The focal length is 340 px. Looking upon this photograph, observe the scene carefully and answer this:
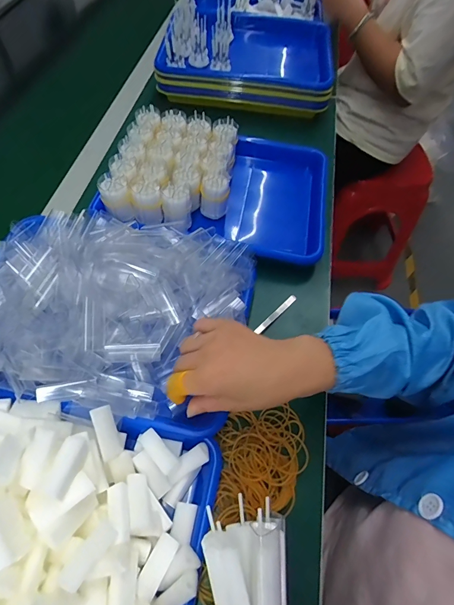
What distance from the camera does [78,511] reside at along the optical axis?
26.1 centimetres

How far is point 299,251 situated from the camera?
0.54 meters

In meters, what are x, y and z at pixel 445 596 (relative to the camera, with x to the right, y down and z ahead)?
(0.146, 0.197, 0.218)

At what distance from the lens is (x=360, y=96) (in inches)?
38.26

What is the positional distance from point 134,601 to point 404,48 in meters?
1.13

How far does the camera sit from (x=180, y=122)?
1.890ft

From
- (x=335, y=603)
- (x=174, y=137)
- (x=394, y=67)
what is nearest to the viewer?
(x=335, y=603)

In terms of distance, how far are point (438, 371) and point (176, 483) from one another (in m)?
0.28

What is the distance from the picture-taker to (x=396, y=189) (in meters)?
1.11

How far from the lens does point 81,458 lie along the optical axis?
0.28 meters

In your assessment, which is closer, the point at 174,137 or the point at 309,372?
the point at 309,372

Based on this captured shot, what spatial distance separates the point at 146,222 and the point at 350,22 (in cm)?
87.3

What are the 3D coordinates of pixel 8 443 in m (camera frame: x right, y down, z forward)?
(-0.183, 0.118, 0.283)

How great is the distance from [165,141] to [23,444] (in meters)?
0.45

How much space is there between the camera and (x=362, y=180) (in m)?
1.11

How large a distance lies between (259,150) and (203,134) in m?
0.11

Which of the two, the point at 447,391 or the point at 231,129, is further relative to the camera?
the point at 231,129

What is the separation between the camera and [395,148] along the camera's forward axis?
1028 mm

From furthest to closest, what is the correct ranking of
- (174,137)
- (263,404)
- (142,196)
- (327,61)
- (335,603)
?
(327,61) > (174,137) > (142,196) > (335,603) > (263,404)

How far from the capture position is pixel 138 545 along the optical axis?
0.904 feet

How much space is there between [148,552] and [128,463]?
2.92 inches

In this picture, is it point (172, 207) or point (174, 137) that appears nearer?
point (172, 207)

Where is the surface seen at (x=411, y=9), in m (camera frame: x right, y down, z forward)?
(0.440, -0.697, 0.852)
